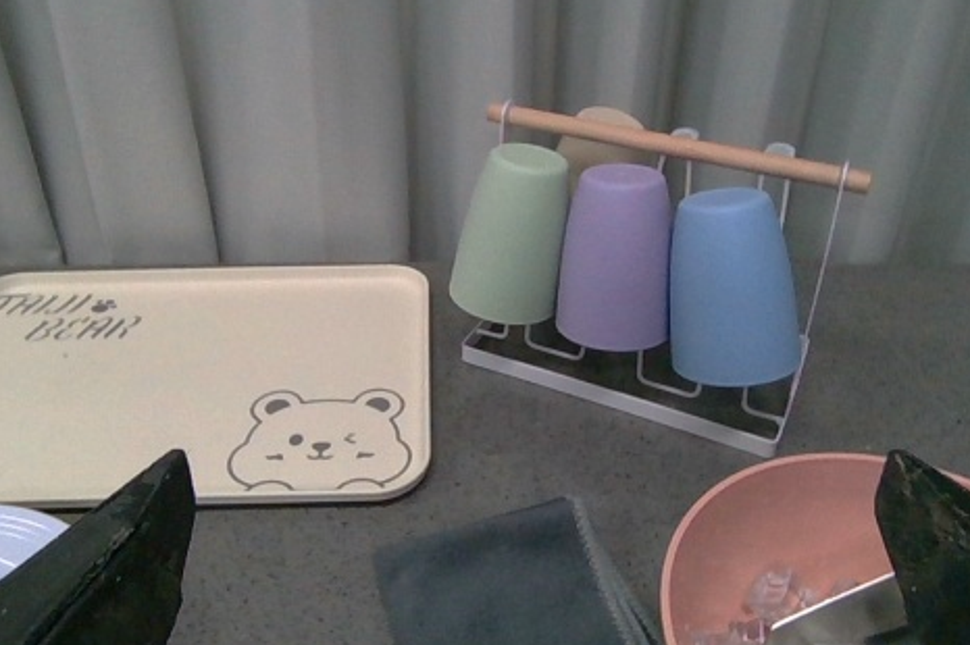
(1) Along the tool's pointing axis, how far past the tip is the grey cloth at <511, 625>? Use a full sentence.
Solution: In the pointing direction, the distance still to close between the jaws and the grey cloth at <511, 625> is 7.9 inches.
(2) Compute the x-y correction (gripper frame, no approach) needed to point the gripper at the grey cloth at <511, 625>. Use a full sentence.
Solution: Move the gripper 0.9 inches to the right and 11.4 inches down.
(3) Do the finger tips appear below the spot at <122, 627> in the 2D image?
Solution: No.
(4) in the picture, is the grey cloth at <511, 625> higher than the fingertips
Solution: No.
